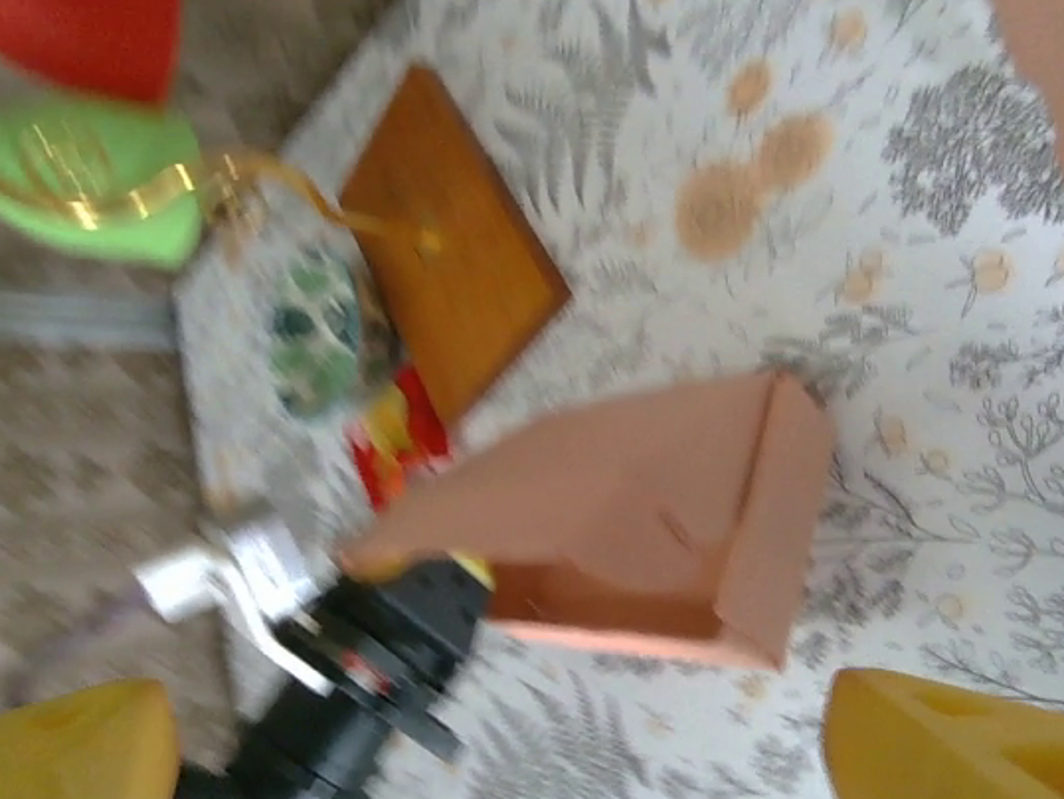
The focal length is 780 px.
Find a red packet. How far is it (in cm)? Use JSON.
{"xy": [398, 442], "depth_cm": 50.2}
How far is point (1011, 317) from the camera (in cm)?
27.4
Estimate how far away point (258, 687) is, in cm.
73.3
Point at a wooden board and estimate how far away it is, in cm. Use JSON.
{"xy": [469, 303], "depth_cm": 46.4}
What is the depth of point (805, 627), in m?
0.333
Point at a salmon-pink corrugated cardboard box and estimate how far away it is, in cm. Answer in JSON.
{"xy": [645, 525], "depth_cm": 23.6}
